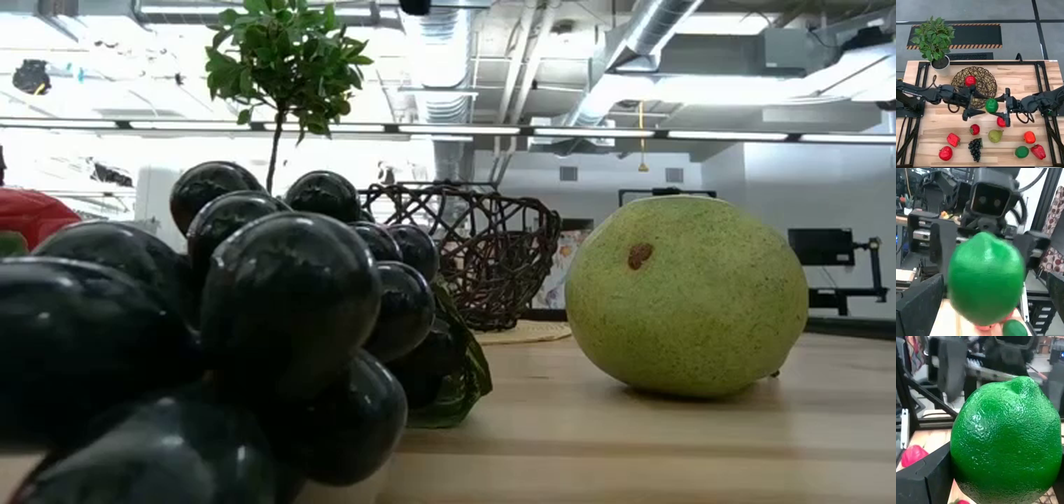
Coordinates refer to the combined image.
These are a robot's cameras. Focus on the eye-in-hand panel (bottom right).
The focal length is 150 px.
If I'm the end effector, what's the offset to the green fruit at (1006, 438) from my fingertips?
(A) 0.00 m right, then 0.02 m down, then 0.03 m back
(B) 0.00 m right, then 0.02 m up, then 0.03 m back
B
